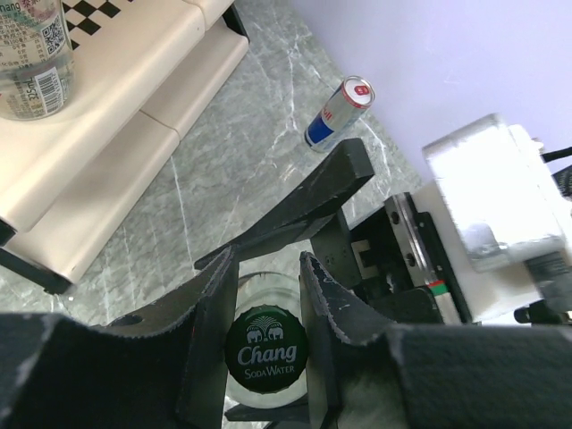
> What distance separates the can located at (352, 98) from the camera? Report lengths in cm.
Approximately 48.3 cm.
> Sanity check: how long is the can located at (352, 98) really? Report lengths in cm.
Best guess, 13.8 cm.
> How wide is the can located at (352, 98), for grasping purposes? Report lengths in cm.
Close to 4.9 cm.
